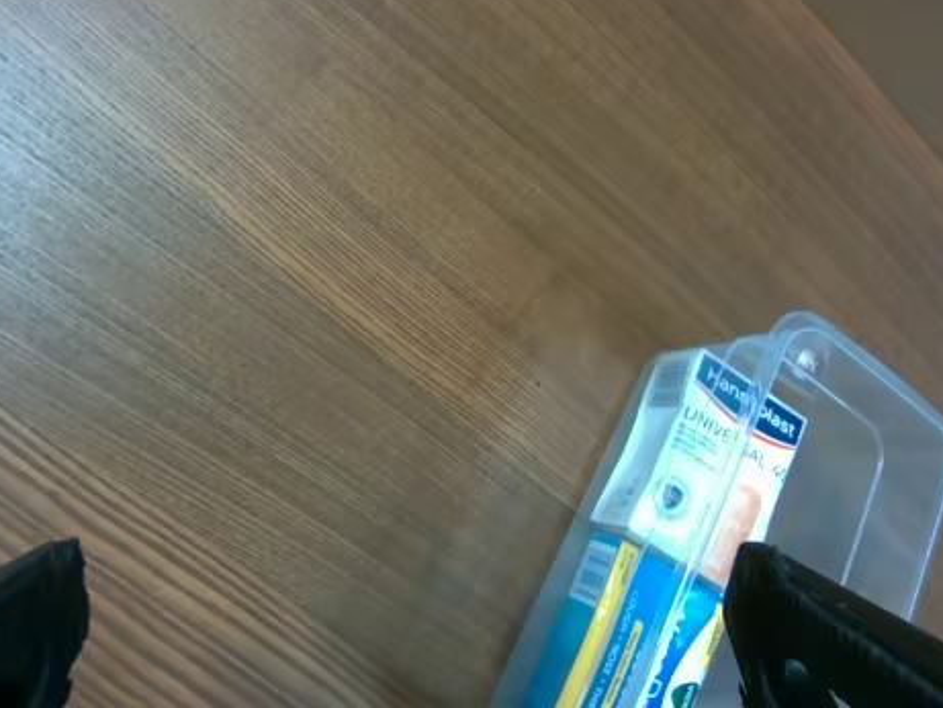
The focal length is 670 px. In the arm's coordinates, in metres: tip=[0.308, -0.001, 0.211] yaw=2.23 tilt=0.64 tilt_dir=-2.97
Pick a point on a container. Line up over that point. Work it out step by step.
Container: pixel (798, 430)
Where the gripper would land: (244, 459)
Error right in the picture ≈ 0.287 m
Error up in the picture ≈ 0.015 m
Picture right, in the arm's axes = (cos(yaw), sin(yaw)) = (cos(2.23), sin(2.23)) = (-0.612, 0.790)
Picture up, in the arm's axes = (-sin(yaw), cos(yaw)) = (-0.790, -0.612)
Move = error right * picture right + error up * picture up = 0.287 * (-0.612, 0.790) + 0.015 * (-0.790, -0.612) = (-0.187, 0.218) m
Goal = tip + move = (0.308, -0.001) + (-0.187, 0.218) = (0.121, 0.217) m
Distance to move = sqrt((-0.187)^2 + 0.218^2) = 0.287 m
Lined up to begin with (within 0.02 m)? 0.287 >= 0.02, so no
